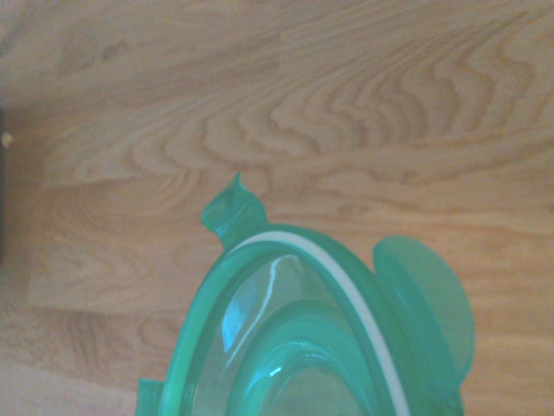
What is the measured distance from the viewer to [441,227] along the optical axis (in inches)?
9.04

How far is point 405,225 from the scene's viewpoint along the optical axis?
0.240 meters

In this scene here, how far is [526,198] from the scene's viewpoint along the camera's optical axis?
211mm

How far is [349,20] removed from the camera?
0.878 feet

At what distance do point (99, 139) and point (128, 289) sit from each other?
0.385ft

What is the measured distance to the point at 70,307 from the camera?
38.7 centimetres

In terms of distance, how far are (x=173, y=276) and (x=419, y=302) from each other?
159 millimetres

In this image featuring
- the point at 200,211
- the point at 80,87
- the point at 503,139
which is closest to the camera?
the point at 503,139

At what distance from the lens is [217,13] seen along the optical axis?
0.328 meters

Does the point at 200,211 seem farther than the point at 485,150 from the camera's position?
Yes

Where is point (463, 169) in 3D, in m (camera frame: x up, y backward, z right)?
(0.015, -0.226, 0.079)

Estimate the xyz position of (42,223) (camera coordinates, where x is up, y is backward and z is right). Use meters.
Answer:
(-0.016, -0.424, -0.189)

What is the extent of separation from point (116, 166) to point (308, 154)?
0.165 metres

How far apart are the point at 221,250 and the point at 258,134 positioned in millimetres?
71

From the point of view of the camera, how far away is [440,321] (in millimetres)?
225

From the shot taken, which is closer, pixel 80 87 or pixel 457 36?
pixel 457 36

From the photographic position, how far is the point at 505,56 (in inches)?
8.61
